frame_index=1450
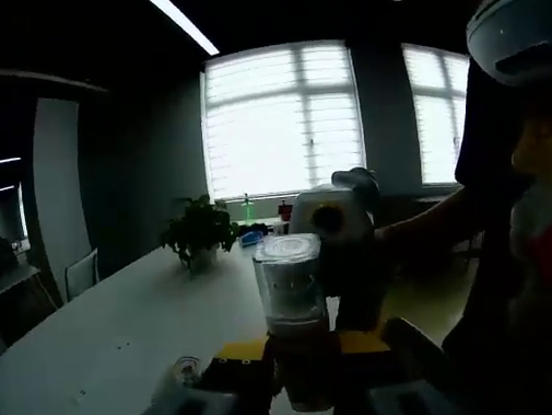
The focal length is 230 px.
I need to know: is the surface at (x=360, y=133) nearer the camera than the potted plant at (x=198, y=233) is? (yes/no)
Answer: No
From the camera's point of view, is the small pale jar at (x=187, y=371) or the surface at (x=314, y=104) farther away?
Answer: The surface at (x=314, y=104)
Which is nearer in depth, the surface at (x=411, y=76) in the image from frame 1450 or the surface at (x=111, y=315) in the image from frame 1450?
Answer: The surface at (x=111, y=315) in the image from frame 1450
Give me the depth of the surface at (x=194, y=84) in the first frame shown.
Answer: 2.44 m
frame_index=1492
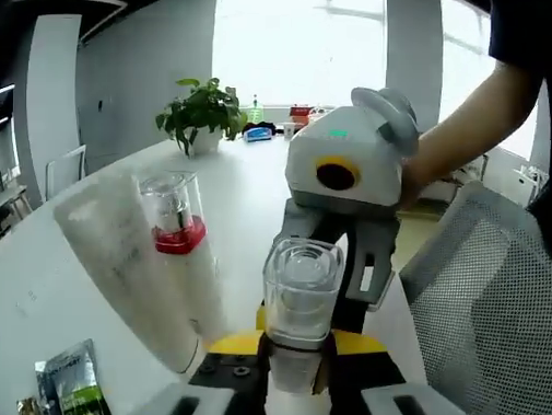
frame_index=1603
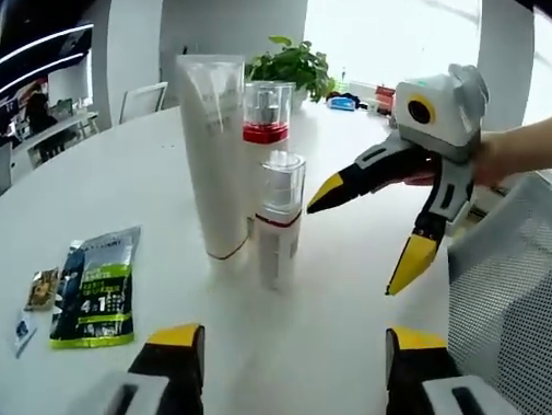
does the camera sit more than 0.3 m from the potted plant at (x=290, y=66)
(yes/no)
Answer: Yes
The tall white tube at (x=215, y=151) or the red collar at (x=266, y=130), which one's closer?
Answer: The tall white tube
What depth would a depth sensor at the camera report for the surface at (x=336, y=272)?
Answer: 0.22 m
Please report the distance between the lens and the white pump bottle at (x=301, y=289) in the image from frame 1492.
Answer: 0.08 m
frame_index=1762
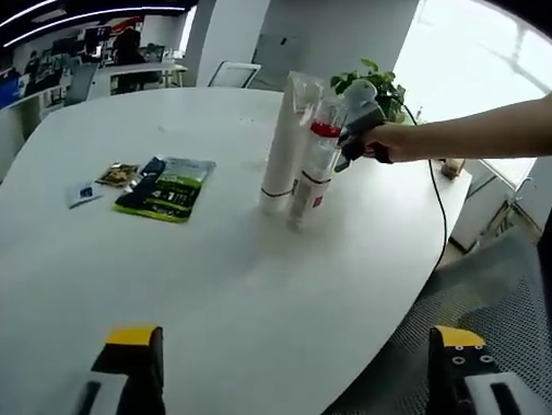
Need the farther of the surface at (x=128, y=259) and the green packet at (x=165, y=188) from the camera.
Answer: The green packet at (x=165, y=188)
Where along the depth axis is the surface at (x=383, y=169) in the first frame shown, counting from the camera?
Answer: 2.27 m
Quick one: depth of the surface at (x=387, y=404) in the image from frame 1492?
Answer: 0.04 m
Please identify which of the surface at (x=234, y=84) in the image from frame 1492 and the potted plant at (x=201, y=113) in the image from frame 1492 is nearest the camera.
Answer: The potted plant at (x=201, y=113) in the image from frame 1492
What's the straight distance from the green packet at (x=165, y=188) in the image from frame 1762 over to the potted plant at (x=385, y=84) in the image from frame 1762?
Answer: 1.02 m
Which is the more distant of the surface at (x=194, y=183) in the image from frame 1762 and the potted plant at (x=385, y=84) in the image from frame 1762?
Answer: The potted plant at (x=385, y=84) in the image from frame 1762
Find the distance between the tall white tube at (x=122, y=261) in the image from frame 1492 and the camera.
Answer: 0.10 m
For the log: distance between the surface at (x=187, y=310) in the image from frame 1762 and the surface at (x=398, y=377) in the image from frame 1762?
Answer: 0.22 m
